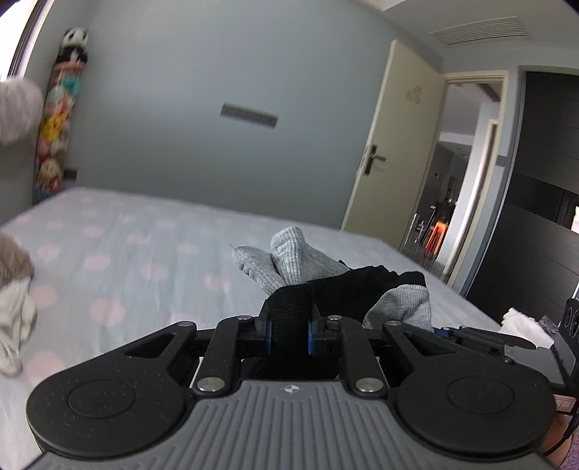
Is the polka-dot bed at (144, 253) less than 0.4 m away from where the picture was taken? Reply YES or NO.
NO

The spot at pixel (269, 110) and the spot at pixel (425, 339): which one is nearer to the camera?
spot at pixel (425, 339)

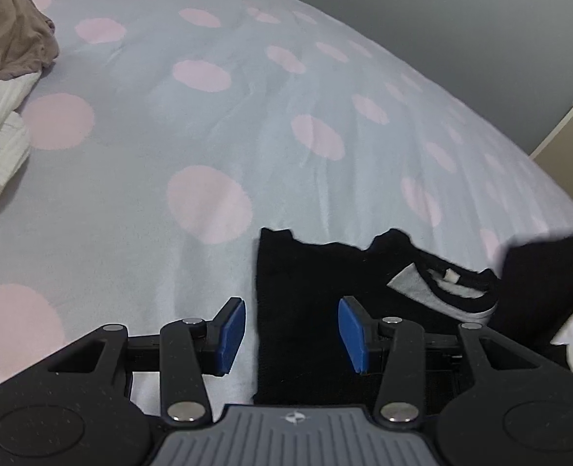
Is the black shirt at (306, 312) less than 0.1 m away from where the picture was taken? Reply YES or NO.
NO

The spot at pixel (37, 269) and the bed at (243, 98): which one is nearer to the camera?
spot at pixel (37, 269)

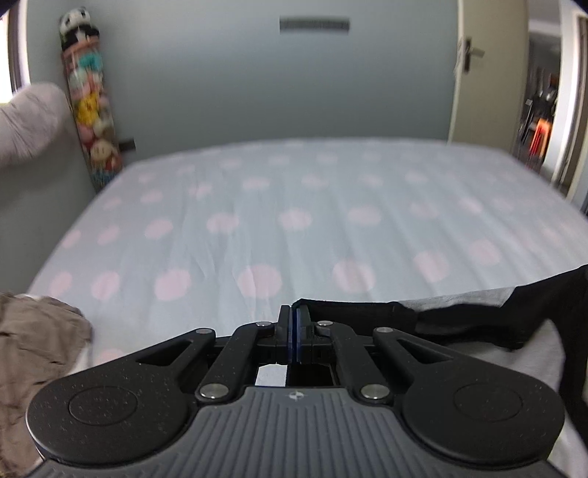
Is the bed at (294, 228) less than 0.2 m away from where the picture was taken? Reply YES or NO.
NO

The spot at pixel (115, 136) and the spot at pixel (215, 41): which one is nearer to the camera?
spot at pixel (215, 41)

